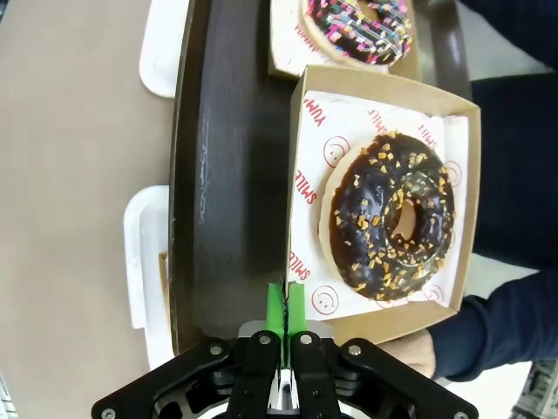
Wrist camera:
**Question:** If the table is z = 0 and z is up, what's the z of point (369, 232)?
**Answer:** 295 millimeters.

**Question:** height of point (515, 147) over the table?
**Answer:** 231 millimeters.

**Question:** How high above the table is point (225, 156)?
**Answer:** 224 millimeters.

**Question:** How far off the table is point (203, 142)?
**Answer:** 225 millimeters.

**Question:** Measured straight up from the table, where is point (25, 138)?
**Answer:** 0 millimeters.

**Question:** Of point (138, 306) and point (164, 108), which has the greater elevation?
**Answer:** Point (138, 306).

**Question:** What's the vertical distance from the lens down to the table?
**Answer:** 422 millimeters.

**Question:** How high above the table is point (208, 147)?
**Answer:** 225 millimeters.

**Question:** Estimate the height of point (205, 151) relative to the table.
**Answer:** 225 millimeters.

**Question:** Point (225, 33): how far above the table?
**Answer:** 227 millimeters.

